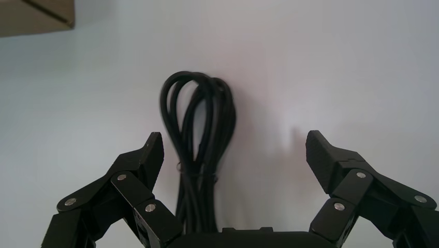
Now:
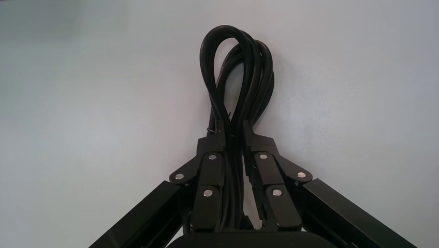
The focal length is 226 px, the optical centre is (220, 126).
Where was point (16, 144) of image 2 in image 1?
[27, 181]
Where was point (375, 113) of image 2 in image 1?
[354, 146]
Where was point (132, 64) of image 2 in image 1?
[133, 105]
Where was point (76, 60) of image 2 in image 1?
[82, 103]
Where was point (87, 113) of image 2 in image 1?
[93, 151]
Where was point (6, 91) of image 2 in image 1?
[18, 133]
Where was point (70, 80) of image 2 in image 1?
[76, 121]
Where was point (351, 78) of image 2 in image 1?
[331, 114]
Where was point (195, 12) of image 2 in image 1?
[189, 58]
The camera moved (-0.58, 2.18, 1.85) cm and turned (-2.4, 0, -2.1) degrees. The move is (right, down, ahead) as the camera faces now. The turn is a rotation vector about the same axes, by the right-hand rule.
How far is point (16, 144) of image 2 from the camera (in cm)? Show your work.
In image 1: (27, 181)
Lens distortion: small
With the camera's turn undone = (27, 181) rotated by (2.4, 0, 2.1) degrees = (27, 164)
Parallax in y = 164 − 144 = 20 px
Pixels from centre = 164 − 126 = 38 px
Depth = (focal length × move down − pixels from centre × move ahead) / parallax = (226 × 2.18 − 38 × 1.85) / 20 = (492.68 − 70.3) / 20 = 422.38 / 20 = 21.1 cm
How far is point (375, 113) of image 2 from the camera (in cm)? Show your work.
In image 1: (354, 146)
Lens distortion: small
With the camera's turn undone = (354, 146) rotated by (2.4, 0, 2.1) degrees = (353, 141)
Parallax in y = 141 − 113 = 28 px
Pixels from centre = 141 − 126 = 15 px
Depth = (focal length × move down − pixels from centre × move ahead) / parallax = (226 × 2.18 − 15 × 1.85) / 28 = (492.68 − 27.75) / 28 = 464.93 / 28 = 16.6 cm
